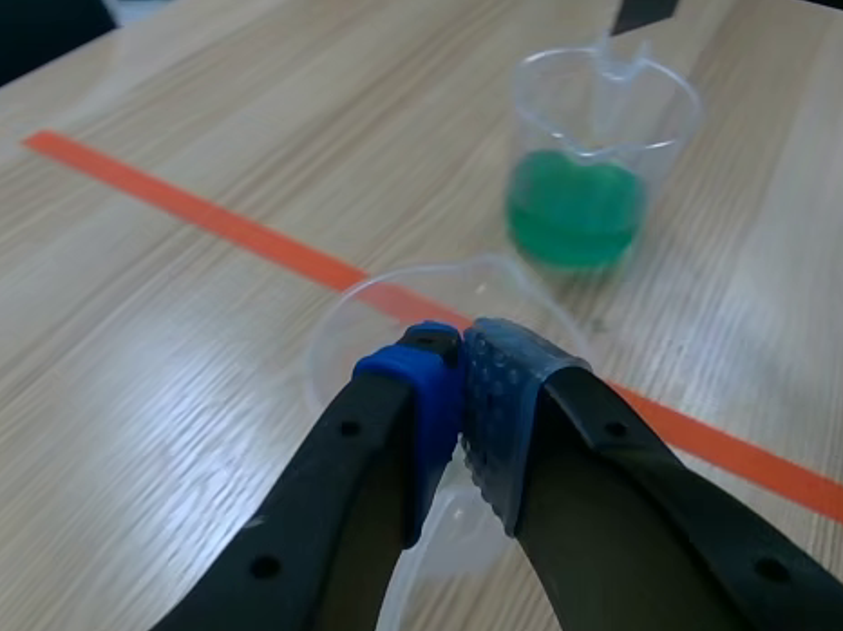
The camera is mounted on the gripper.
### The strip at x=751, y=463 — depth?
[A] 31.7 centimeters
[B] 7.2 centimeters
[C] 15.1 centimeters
A

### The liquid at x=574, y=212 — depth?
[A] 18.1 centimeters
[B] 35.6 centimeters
B

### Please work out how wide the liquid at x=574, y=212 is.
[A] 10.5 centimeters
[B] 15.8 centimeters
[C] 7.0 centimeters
C

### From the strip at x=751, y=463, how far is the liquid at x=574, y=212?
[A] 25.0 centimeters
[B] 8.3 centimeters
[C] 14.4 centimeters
C

